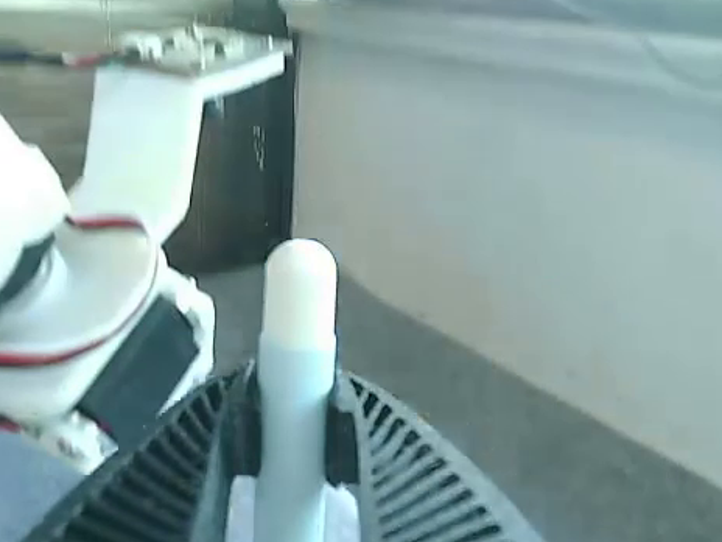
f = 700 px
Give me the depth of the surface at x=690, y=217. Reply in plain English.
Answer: The camera is 473 mm from the surface at x=690, y=217.
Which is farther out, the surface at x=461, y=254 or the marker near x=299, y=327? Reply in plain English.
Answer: The surface at x=461, y=254, I'd say.
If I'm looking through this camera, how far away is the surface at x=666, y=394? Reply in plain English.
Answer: The surface at x=666, y=394 sits about 520 mm away.
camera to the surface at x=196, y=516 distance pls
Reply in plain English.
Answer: Looks like 93 mm.
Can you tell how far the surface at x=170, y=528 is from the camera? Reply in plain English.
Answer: It's about 89 mm away.
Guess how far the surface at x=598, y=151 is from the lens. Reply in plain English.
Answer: The camera is 511 mm from the surface at x=598, y=151.
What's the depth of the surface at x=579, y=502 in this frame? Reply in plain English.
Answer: 448 mm, roughly.
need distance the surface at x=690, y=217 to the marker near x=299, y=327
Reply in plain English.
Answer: I'd say 424 mm.
